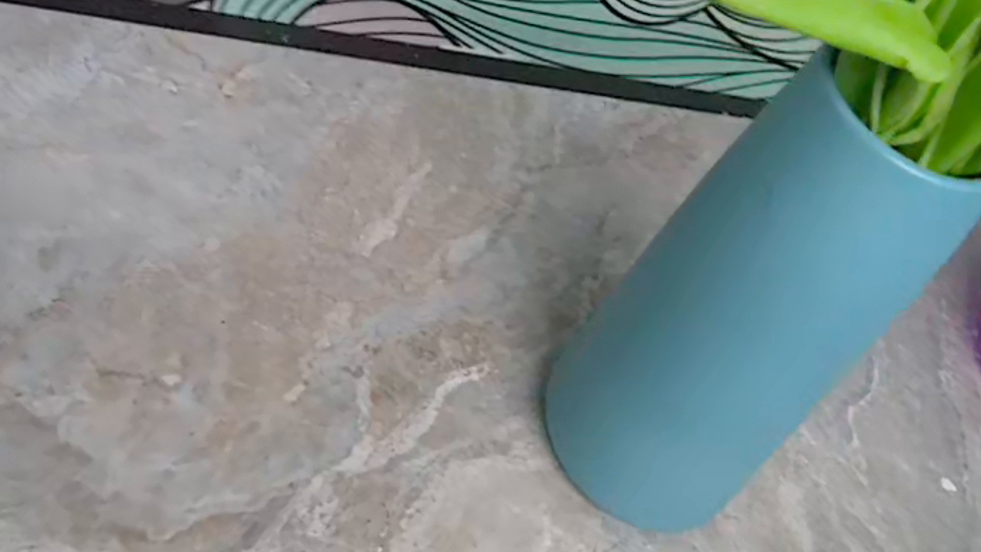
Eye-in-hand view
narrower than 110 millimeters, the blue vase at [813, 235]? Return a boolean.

True

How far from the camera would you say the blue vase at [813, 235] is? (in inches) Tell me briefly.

Measured from the camera, the blue vase at [813, 235] is 12.3 inches away.

